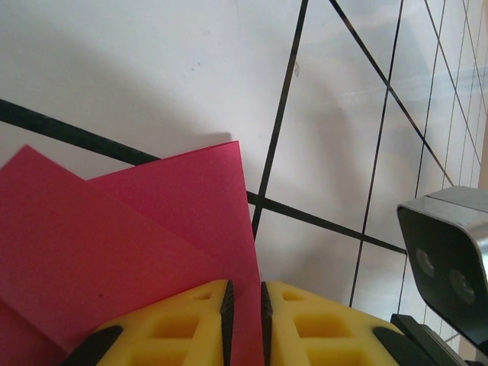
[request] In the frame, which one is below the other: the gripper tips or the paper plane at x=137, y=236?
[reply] The gripper tips
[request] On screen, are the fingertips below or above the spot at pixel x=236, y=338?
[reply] Above
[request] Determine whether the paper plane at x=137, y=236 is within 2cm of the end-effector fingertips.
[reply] No
